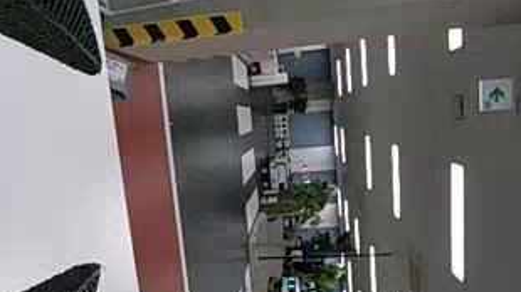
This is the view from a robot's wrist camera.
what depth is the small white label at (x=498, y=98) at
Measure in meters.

2.650 meters

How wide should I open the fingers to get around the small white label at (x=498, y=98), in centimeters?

22.9 centimeters

